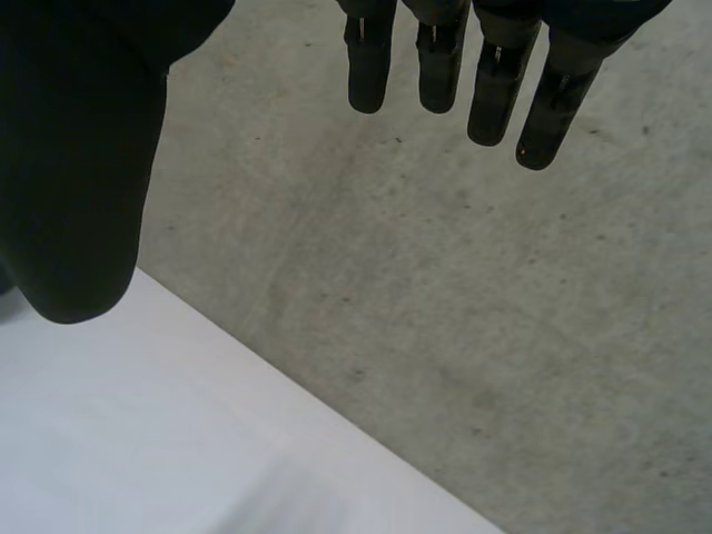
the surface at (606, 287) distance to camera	60.6 cm
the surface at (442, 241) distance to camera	66.3 cm
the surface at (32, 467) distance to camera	36.2 cm
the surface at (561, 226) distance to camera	61.8 cm
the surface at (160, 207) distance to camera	79.1 cm
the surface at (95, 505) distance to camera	36.2 cm
